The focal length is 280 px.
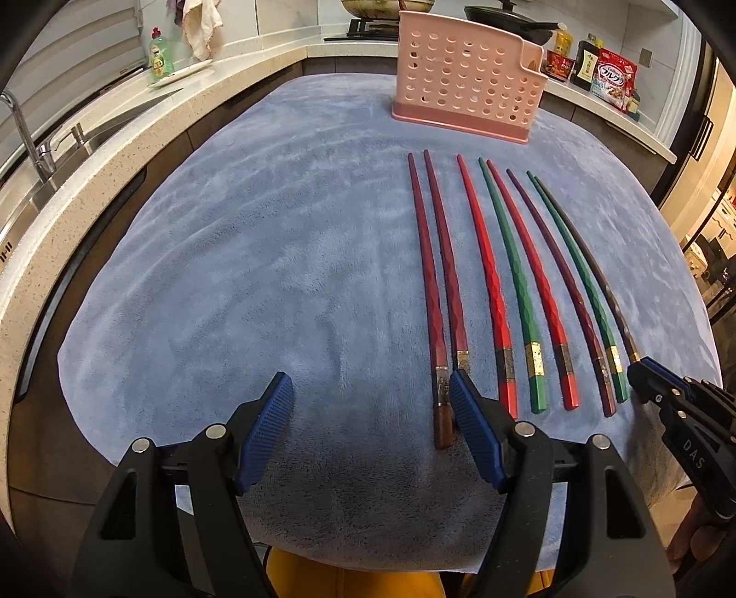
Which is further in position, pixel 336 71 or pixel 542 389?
pixel 336 71

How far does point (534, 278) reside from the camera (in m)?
0.171

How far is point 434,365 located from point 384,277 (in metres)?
0.059

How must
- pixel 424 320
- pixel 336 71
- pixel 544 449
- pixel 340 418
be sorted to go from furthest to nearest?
pixel 336 71
pixel 424 320
pixel 340 418
pixel 544 449

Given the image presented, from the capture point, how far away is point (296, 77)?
558 millimetres

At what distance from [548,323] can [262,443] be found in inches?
6.59

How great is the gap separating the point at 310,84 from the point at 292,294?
0.459 m

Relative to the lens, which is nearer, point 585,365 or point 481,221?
point 585,365

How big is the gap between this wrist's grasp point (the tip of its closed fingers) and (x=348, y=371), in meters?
0.011

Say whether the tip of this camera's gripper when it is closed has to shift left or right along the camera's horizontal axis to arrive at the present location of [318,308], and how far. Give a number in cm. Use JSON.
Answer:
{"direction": "left", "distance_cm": 2.7}

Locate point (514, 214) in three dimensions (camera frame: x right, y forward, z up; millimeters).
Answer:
(119, 203, 69)

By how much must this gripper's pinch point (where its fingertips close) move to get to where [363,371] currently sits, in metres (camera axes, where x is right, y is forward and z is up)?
(-0.003, 0.005, -0.001)

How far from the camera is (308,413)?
124 millimetres

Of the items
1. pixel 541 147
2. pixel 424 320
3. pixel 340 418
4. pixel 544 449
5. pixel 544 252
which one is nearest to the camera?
pixel 544 449

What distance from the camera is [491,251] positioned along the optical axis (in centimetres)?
18.0

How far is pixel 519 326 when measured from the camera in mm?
151

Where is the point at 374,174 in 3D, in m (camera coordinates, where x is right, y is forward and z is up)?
(0.005, 0.223, 0.105)

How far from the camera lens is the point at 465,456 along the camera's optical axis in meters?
0.114

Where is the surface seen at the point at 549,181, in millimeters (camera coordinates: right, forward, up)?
(198, 246, 128)

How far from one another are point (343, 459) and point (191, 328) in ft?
0.372

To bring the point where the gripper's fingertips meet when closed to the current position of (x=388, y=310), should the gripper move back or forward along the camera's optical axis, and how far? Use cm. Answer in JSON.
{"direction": "forward", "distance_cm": 2.4}

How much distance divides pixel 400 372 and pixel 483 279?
8.1 centimetres

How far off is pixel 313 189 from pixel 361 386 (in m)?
0.155

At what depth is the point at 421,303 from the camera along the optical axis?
6.19 inches

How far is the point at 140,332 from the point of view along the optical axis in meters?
0.139

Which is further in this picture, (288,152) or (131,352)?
(288,152)

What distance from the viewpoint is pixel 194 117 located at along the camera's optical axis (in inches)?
11.11
